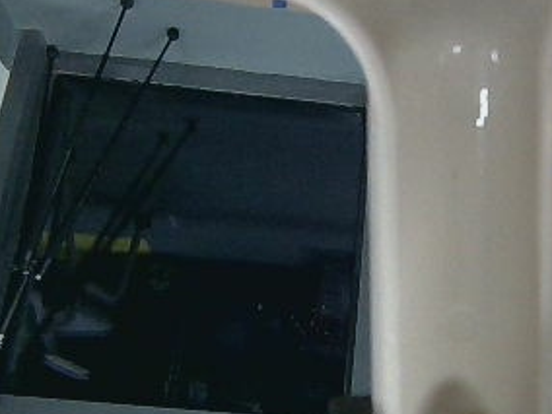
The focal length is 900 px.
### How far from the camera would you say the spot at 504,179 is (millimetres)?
137 mm

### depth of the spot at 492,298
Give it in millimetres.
136 mm

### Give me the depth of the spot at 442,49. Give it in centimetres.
14.0 cm

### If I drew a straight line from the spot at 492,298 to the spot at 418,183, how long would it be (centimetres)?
2.1 cm

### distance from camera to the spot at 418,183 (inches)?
5.5 in

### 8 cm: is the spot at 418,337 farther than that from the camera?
yes

